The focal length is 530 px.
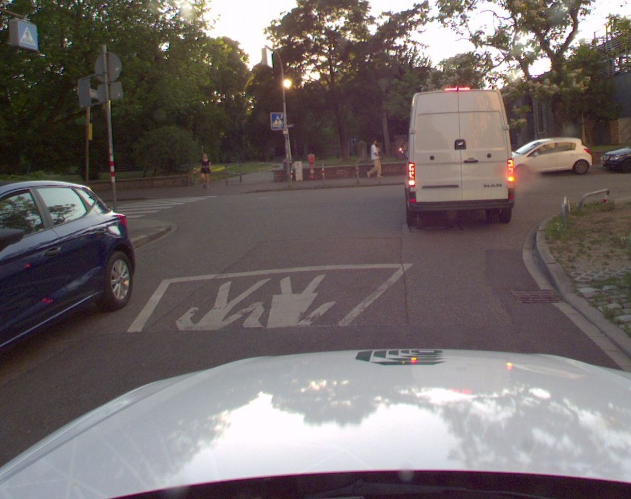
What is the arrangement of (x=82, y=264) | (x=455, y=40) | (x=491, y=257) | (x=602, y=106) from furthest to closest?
(x=602, y=106) → (x=455, y=40) → (x=491, y=257) → (x=82, y=264)

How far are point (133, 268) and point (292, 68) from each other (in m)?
38.5

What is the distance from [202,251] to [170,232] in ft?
11.0

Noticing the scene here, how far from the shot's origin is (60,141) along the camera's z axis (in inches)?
1135

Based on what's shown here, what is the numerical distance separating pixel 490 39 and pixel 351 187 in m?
8.98

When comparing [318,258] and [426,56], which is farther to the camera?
[426,56]

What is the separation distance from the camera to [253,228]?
456 inches

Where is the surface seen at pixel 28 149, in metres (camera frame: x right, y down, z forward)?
(-14.44, -5.21, 29.01)

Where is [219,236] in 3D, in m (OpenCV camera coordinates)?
(-1.80, -0.30, 10.90)

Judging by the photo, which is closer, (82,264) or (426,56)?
(82,264)

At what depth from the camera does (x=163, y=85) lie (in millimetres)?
33781

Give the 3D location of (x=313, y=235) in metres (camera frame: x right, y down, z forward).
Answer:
(0.01, -0.25, 9.62)

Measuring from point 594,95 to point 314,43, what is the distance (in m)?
21.1

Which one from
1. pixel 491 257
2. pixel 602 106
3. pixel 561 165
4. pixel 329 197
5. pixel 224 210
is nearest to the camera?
pixel 491 257

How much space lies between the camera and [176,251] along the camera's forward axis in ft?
31.3

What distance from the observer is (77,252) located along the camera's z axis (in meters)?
5.24

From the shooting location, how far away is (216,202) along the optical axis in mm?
19460

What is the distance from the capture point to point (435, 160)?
30.1 ft

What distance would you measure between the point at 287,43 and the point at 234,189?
760 inches

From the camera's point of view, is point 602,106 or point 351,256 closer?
point 351,256

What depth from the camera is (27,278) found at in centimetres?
455

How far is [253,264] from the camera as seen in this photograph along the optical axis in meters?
7.82

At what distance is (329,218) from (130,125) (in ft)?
76.5
